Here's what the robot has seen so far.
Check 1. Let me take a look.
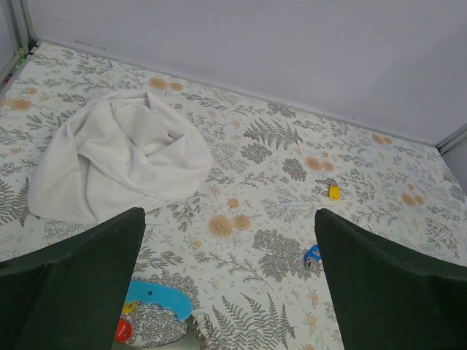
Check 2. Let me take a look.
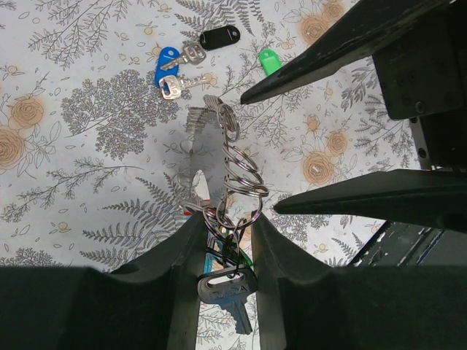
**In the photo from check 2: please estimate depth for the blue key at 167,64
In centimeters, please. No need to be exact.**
Depth: 30 cm.

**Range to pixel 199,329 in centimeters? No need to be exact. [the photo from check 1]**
I'd say 36 cm.

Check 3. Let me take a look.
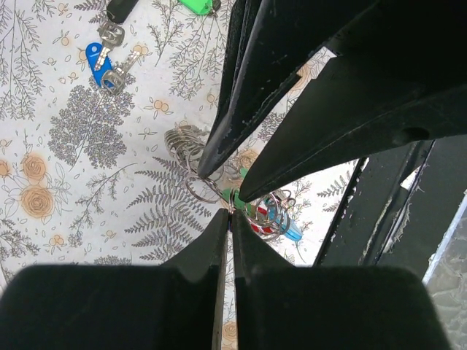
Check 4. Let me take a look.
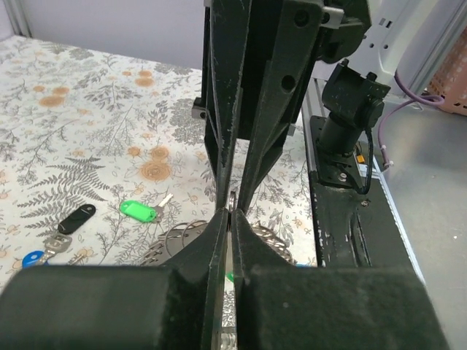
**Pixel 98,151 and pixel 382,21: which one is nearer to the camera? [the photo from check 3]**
Pixel 382,21 is closer to the camera.

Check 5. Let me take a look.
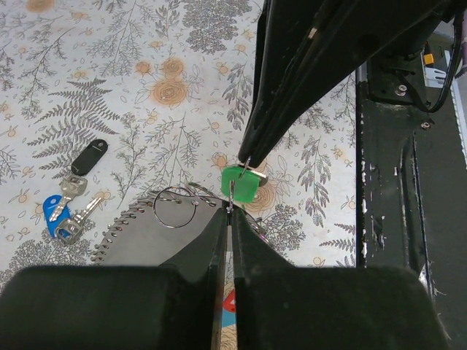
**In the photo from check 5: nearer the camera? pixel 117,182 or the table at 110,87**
Should be pixel 117,182.

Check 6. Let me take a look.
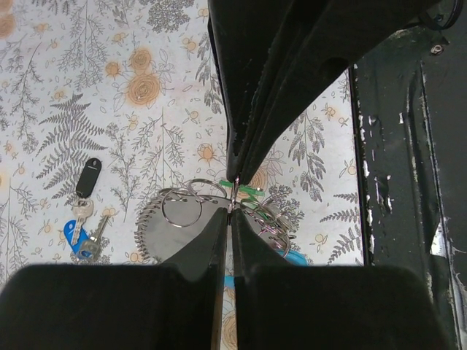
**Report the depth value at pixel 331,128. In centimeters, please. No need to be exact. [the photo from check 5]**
34 cm from the camera.

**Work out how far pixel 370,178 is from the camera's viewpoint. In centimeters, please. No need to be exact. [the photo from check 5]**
Depth: 31 cm.

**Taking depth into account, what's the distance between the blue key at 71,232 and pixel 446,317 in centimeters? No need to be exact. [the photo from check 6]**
Around 38 cm.

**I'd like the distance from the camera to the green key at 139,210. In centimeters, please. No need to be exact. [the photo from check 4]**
The green key at 139,210 sits about 36 cm away.

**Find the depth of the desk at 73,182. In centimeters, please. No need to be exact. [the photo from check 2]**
Depth: 27 cm.

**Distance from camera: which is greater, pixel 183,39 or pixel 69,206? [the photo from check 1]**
Pixel 183,39 is deeper.

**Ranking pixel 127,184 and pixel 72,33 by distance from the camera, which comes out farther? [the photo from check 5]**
Farther: pixel 72,33

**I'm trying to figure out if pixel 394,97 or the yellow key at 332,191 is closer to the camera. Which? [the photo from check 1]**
The yellow key at 332,191, by the look of it.

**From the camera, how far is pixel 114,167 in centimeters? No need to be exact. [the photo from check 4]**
41 cm or so.

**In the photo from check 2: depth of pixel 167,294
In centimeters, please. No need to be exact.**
6 cm from the camera.

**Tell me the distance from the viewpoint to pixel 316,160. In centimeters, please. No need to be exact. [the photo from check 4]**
It's about 48 cm away.

